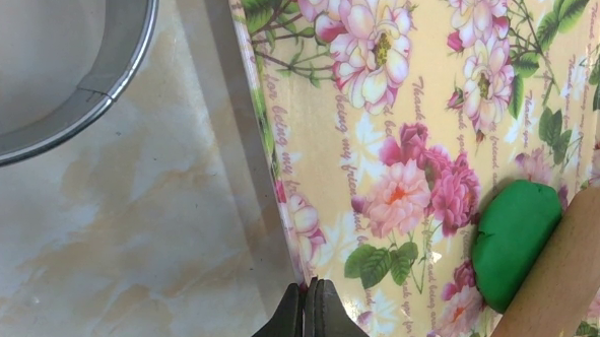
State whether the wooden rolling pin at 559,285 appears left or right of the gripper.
right
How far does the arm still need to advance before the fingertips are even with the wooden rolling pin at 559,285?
approximately 3 centimetres
